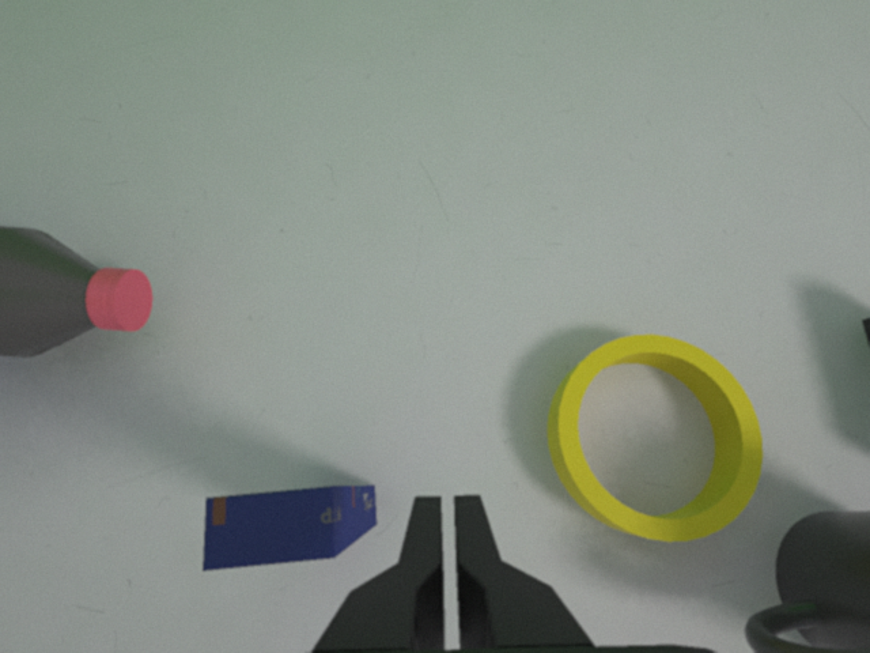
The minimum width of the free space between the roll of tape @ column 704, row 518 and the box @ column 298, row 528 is 0.088 meters.
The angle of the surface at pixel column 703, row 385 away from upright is 0 degrees.
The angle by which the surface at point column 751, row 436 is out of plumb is 90 degrees.
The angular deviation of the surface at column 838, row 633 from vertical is 3 degrees.
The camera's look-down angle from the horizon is 73 degrees.
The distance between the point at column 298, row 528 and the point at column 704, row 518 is 0.182 meters.
